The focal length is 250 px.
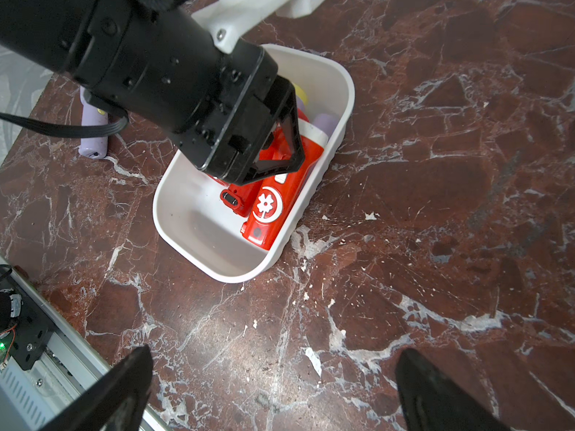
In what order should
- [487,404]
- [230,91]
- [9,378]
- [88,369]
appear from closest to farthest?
[230,91], [487,404], [88,369], [9,378]

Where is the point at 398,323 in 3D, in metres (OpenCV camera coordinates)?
(0.110, 0.102, 0.256)

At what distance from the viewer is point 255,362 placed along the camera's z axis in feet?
0.912

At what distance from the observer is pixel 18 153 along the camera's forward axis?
47.3cm

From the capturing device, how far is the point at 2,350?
1.147 feet

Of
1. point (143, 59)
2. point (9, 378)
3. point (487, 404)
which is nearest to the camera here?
point (143, 59)

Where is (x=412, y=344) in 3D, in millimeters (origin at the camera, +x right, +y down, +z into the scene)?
(121, 118, 249)

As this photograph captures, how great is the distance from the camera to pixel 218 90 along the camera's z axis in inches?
5.48

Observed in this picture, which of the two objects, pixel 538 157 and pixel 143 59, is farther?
pixel 538 157

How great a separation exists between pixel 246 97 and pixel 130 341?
345 millimetres

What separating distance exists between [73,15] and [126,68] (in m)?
0.022

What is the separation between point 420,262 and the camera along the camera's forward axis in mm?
265

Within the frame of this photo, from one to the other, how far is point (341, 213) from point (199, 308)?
0.685 ft

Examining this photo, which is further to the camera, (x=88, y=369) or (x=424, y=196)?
(x=88, y=369)

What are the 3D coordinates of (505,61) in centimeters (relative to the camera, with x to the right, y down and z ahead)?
(23.9, -15.8, 29.1)

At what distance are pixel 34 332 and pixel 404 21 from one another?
666 millimetres

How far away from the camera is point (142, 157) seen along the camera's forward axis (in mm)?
387

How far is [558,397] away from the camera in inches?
8.63

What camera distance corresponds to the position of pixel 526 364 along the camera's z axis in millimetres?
228

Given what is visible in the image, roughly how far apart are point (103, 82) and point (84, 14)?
2.4 cm

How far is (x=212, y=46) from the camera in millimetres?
135

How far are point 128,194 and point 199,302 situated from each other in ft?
0.675

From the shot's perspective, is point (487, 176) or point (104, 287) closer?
point (487, 176)
